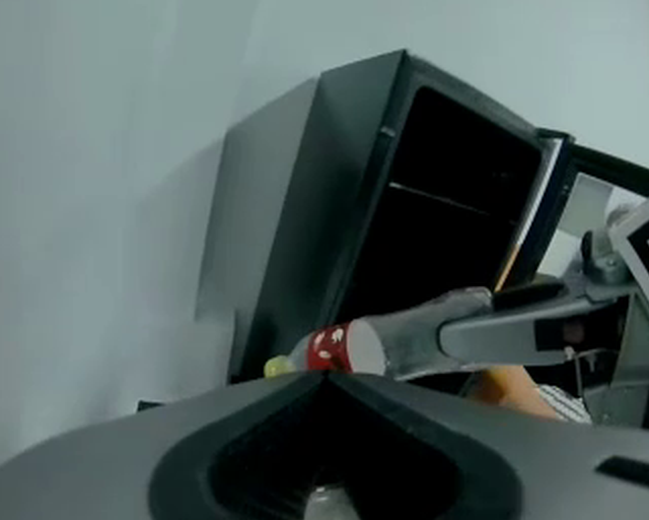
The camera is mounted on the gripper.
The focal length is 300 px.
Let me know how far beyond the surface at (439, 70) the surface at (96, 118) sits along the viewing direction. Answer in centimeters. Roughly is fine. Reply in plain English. The extra depth of the surface at (96, 118) over the surface at (439, 70) is 9 centimetres.
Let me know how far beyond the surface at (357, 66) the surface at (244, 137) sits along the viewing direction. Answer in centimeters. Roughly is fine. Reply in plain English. The extra depth of the surface at (244, 137) over the surface at (357, 66) is 19 centimetres.
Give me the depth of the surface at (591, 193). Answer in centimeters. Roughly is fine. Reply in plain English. Seen from the camera, the surface at (591, 193) lies at a depth of 44 centimetres.
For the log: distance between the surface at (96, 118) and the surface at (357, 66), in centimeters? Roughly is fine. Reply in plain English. The straight-line distance between the surface at (96, 118) and the surface at (357, 66) is 49 centimetres.
